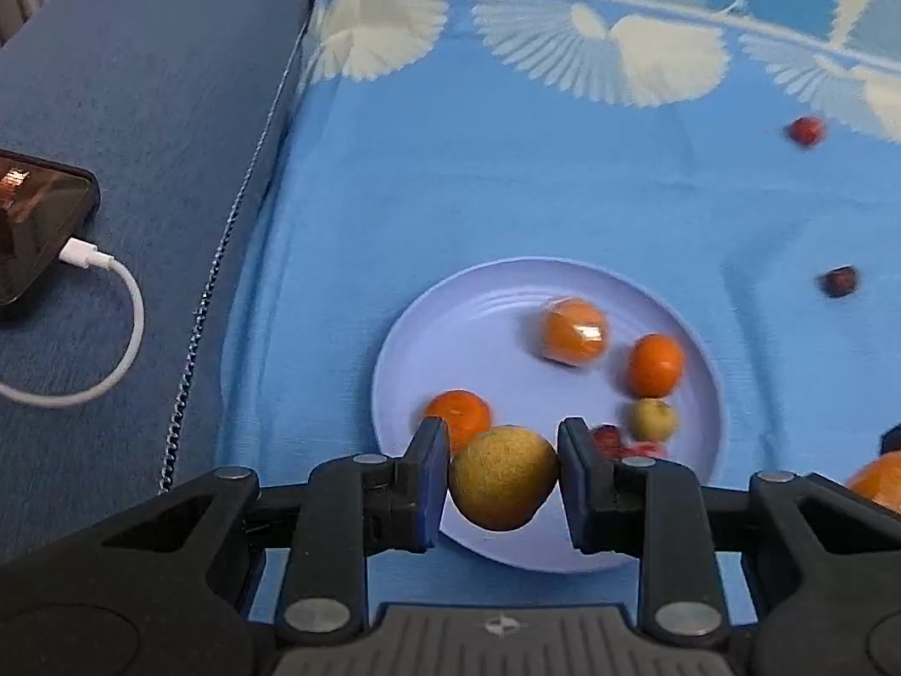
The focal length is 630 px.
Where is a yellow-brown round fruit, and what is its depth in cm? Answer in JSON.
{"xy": [504, 476], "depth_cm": 12.6}
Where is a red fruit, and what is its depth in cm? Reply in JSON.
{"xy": [805, 131], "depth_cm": 53.7}
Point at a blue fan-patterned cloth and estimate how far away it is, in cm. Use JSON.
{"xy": [489, 104], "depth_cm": 53.7}
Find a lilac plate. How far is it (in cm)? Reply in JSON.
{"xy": [471, 334], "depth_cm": 37.7}
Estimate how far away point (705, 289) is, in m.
0.431
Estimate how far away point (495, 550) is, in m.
0.288
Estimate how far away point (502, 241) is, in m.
0.441
